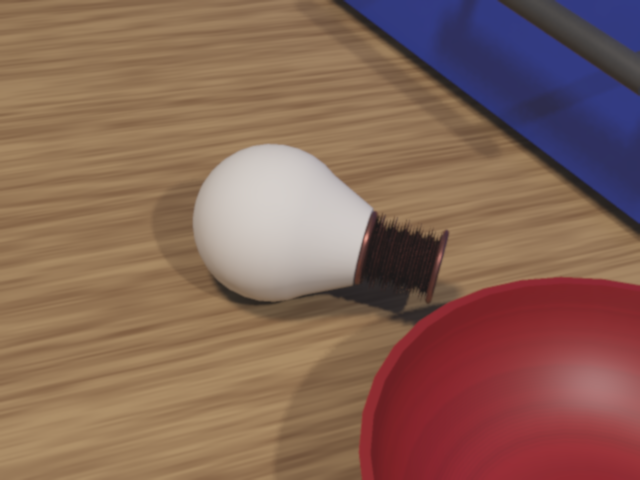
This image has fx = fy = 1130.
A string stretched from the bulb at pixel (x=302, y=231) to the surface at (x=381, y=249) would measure 27 millimeters.
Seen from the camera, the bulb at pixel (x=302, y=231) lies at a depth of 350 millimeters.
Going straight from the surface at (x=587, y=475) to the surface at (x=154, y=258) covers 160 millimeters.
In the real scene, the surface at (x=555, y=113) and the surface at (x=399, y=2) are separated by 96 millimeters, point to point.
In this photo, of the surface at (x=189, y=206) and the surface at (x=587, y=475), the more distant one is the surface at (x=189, y=206).
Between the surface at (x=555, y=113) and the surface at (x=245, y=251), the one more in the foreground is the surface at (x=245, y=251).
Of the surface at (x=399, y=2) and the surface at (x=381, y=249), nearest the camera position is the surface at (x=381, y=249).
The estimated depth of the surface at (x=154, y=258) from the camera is 391 millimeters.
